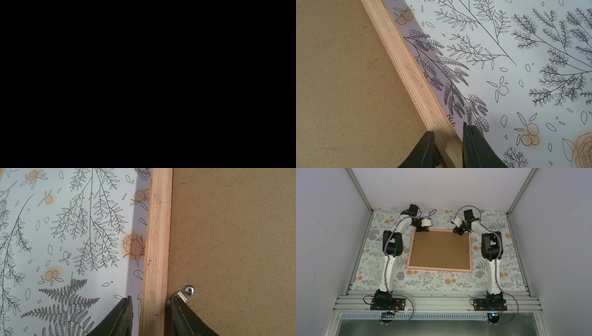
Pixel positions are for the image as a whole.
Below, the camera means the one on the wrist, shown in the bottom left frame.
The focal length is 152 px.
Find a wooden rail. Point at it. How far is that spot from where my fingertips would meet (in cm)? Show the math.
Where the fingertips would meet: at (151, 306), depth ≈ 9.5 cm
Wooden rail: at (158, 238), depth ≈ 10.4 cm
Ahead = object depth - fingertip depth = 10.4 - 9.5 = 0.9 cm
Right of the fingertips ≈ 0.5 cm
Down from the fingertips ≈ -4.4 cm
Straight-line distance = √(ahead² + right² + down²) = √(0.9² + 0.5² + (-4.4)²) = 4.5 cm
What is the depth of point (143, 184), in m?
0.133
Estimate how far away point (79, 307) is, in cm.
12.5
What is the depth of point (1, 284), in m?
0.148
